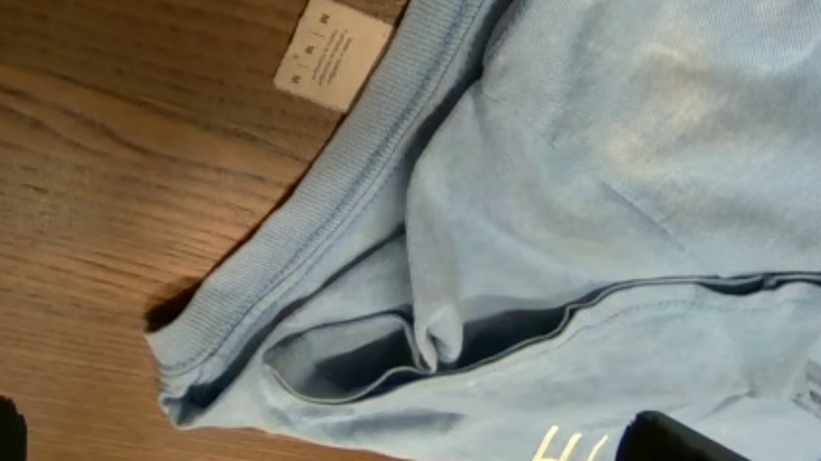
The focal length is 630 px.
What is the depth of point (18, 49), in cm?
15.3
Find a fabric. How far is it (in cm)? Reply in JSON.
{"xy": [605, 229], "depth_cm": 19.5}
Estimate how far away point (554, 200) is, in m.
0.187
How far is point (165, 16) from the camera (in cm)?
15.3
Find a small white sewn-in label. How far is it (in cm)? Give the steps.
Pixel: (337, 43)
Opposite edges: (312, 99), (353, 7)
Size in the image = sqrt((353 - 312)^2 + (99 - 7)^2) = 101 px
True size: about 2.6 cm
Distance from the camera = focal length * true size / size in the image = 630 * 2.6 / 101 = 16.2 cm
